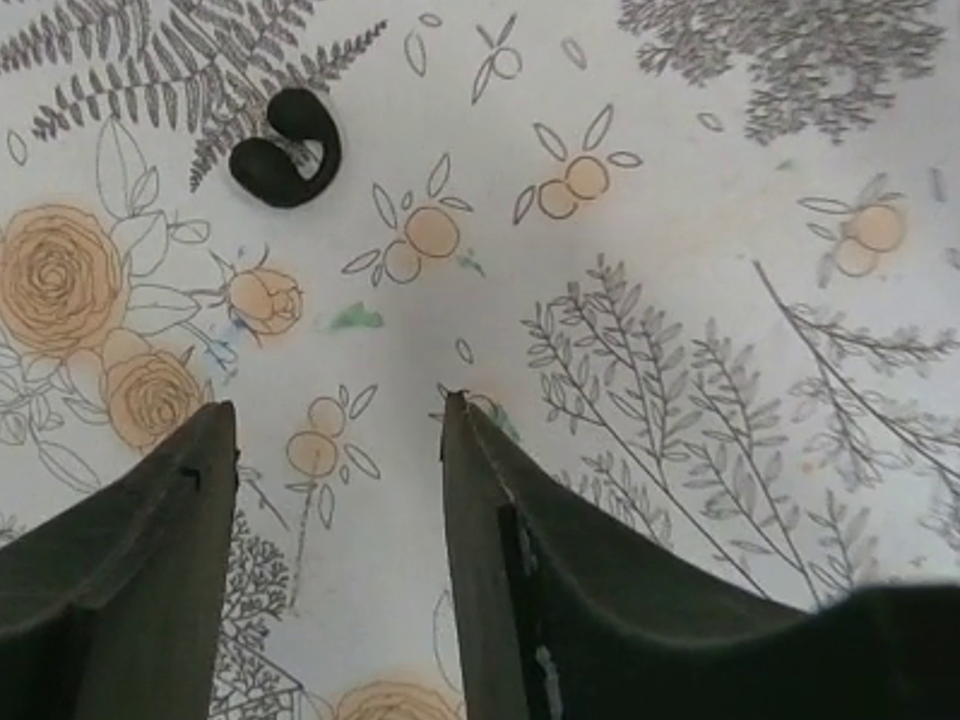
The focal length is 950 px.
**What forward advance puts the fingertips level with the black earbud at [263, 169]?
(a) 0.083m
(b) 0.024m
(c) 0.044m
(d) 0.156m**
(a)

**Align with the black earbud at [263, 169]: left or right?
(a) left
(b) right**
(a)

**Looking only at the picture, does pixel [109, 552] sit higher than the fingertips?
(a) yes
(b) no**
(b)

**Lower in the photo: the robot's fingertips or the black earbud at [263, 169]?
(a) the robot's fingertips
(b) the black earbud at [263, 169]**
(a)

